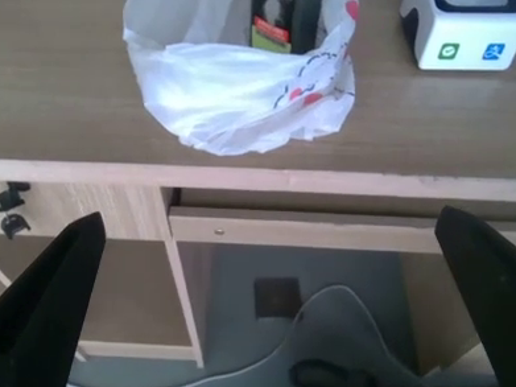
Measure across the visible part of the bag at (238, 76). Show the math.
Physical size ≈ 19.3 cm
Edge pixels: (137, 76), (353, 76)
Size in pixels = 353 - 137 = 216 px
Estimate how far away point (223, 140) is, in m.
0.37
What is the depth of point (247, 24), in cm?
49.3
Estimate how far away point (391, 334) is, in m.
1.01
